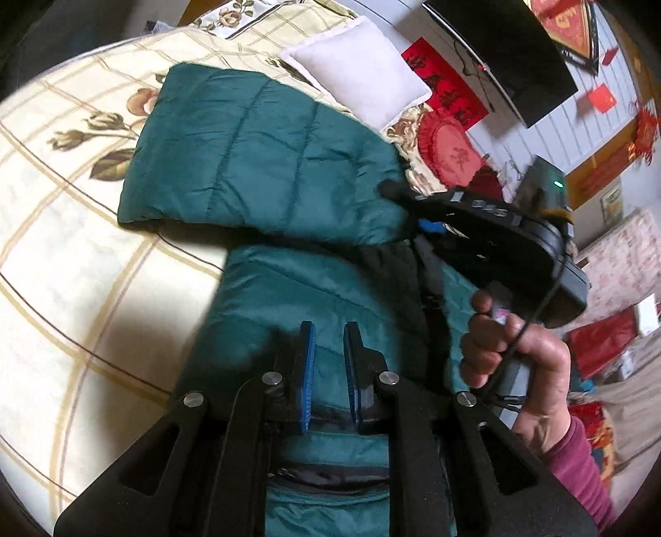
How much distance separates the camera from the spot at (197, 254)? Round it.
0.17 m.
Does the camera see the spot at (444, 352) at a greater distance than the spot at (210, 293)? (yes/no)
Yes.
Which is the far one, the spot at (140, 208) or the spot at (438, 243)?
The spot at (438, 243).
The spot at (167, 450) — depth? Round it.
0.04 m.
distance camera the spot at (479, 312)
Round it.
0.15 m.
